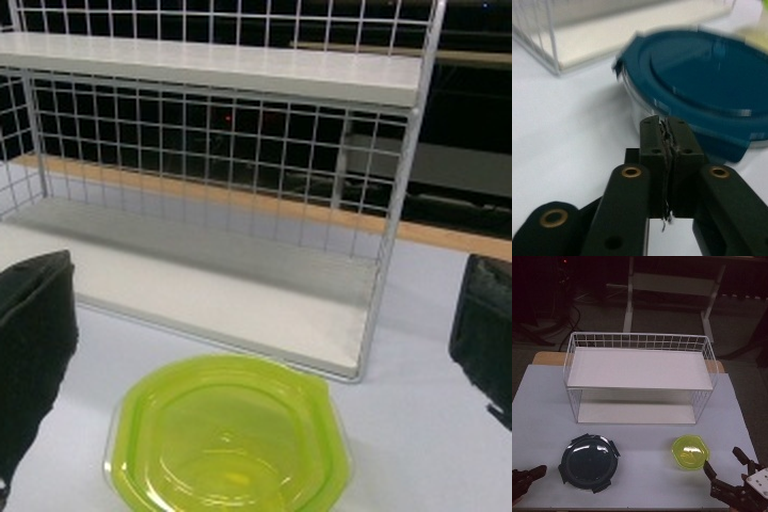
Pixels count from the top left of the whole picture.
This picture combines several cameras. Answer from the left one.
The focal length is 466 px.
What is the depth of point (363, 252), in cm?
47.3
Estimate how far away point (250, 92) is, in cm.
27.0
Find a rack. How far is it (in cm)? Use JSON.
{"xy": [193, 64], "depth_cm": 27.7}
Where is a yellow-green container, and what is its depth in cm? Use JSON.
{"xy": [229, 438], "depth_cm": 21.9}
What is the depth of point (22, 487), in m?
0.252
